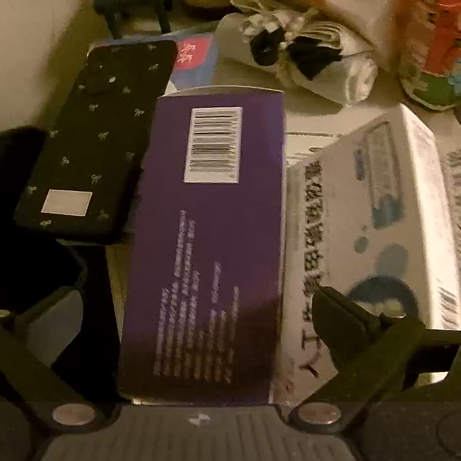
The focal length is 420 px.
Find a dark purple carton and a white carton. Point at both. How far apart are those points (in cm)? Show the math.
Dark purple carton: pixel (201, 320), depth ~ 16.1 cm
White carton: pixel (369, 222), depth ~ 16.9 cm
Gap across the image ~ 8.2 cm
Depth gap = 16.9 - 16.1 = 0.8 cm
Distance = sqrt(gap across the image**2 + depth gap**2) = sqrt(8.2**2 + 0.8**2) = 8.2 cm
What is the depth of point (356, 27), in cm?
26.4
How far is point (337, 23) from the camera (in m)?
0.27
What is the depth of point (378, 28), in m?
0.26
